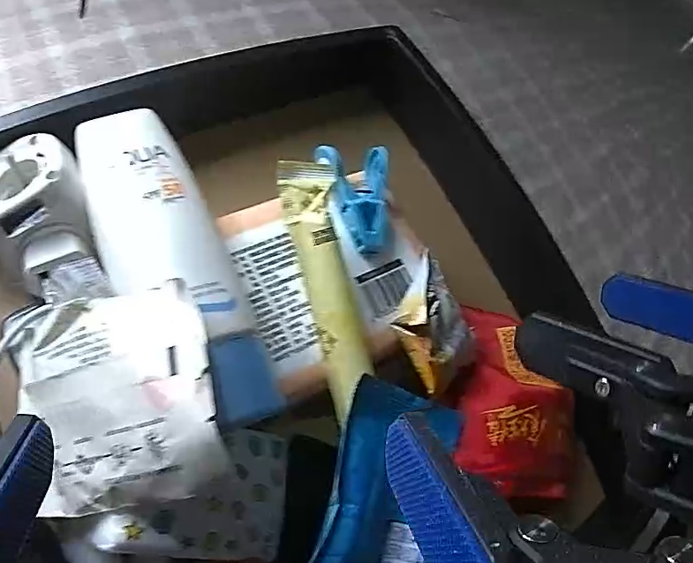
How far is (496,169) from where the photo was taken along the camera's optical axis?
0.954 feet

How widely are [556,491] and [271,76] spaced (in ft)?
0.851

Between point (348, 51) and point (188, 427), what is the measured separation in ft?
0.757

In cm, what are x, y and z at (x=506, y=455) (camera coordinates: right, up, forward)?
(7.7, -7.9, 23.5)

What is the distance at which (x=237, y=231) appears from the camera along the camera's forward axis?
213mm

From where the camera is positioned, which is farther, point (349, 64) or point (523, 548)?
point (349, 64)

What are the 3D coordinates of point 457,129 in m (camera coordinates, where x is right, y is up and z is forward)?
(0.067, 0.086, 0.301)

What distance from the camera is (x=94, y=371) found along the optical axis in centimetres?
15.4

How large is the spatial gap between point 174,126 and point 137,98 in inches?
1.03

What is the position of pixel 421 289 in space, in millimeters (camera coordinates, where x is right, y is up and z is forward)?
(32, -3, 227)

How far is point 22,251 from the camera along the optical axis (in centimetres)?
17.5

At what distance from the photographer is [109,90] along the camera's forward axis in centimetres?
21.5

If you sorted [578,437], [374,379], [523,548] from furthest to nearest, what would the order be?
1. [578,437]
2. [374,379]
3. [523,548]

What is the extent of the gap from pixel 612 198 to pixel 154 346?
41.5 cm

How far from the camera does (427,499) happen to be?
9.8cm

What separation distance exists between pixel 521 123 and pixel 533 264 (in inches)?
6.99

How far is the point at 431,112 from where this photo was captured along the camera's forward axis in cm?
31.0

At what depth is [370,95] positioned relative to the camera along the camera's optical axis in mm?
334

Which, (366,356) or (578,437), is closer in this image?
(366,356)

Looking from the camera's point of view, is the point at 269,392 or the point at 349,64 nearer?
the point at 269,392

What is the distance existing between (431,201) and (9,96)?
0.257 meters

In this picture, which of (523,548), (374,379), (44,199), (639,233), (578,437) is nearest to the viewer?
(523,548)

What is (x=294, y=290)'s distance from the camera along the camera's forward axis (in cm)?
21.3
